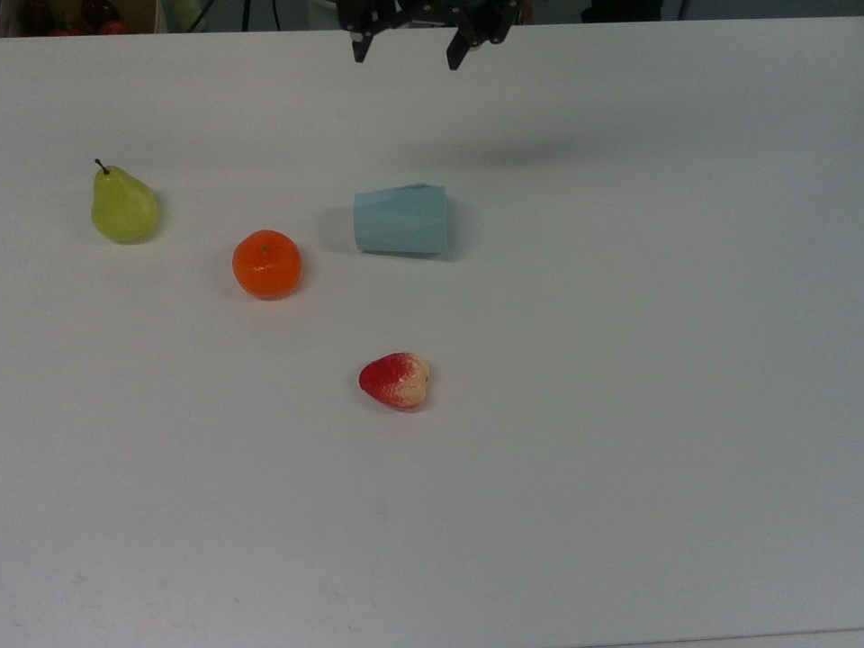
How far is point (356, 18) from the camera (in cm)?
66.2
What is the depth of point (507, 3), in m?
0.674
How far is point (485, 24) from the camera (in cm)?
72.0
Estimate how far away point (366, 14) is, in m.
0.682
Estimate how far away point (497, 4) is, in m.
0.683
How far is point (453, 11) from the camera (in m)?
0.661
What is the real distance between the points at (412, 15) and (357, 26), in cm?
5.0
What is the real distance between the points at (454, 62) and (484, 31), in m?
0.044
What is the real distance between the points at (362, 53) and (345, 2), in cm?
5.0
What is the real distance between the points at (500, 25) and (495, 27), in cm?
0.5
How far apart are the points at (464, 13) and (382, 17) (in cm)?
6.8
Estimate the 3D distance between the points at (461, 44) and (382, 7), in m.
0.090
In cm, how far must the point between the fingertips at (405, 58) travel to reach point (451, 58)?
4.4
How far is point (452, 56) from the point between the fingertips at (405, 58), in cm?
4.4
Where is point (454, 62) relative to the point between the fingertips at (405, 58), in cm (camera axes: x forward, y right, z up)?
0.4, 4.5, -0.3
